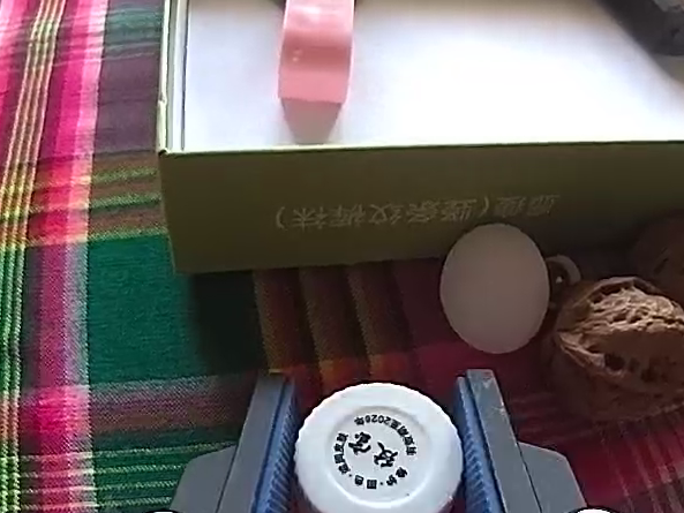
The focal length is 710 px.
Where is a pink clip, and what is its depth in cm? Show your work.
Pixel: (317, 8)
Endpoints: (283, 25), (352, 29)
Size in the image = √((352 - 283)² + (29 - 25)²) = 69 px
Real size ≈ 1.7 cm
Depth = focal length × real size / size in the image = 710 × 1.7 / 69 = 17.5 cm
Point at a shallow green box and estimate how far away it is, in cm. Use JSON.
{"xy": [503, 97], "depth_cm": 19.8}
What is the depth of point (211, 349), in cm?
14.0
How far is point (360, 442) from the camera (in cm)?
10.7
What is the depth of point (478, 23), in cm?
22.1
